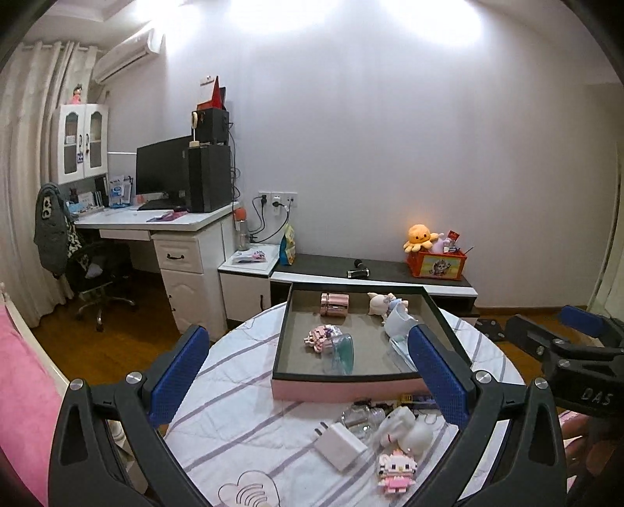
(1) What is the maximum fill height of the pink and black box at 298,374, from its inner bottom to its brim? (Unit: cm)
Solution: 5.2
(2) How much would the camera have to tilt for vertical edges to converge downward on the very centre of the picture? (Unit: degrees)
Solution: 67
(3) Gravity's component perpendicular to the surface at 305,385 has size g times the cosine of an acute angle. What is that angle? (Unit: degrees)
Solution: 85
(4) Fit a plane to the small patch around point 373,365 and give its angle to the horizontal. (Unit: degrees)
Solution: 1
